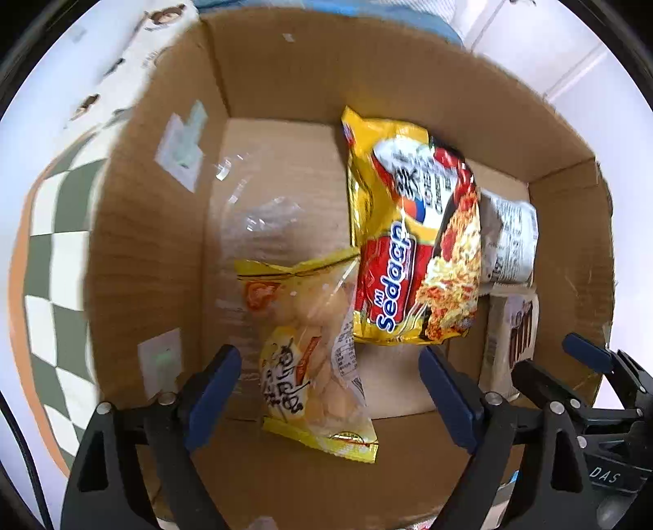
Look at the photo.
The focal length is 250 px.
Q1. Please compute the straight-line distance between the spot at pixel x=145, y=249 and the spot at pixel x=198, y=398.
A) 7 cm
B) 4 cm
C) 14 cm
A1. A)

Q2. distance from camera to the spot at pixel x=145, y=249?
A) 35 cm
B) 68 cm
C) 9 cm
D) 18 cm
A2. C)

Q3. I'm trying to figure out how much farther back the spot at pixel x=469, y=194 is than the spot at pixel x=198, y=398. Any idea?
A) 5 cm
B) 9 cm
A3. B)

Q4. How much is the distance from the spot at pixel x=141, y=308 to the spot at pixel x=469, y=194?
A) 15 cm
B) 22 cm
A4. B)

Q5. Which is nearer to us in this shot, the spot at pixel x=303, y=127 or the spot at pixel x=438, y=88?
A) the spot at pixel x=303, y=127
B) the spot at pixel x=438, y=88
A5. B)

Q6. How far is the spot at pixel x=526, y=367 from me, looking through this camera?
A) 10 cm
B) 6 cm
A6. A)

